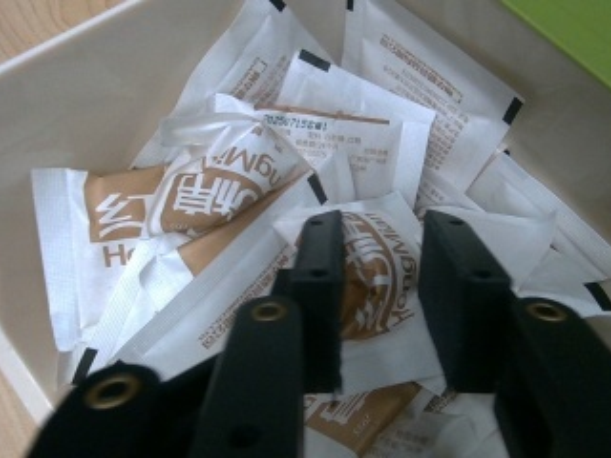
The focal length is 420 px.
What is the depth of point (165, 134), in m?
0.12
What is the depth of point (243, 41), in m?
0.12
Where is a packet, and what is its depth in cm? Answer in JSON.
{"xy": [400, 54], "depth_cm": 13.6}
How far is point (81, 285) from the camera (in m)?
0.11
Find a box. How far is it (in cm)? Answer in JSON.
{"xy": [63, 109], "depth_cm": 10.2}
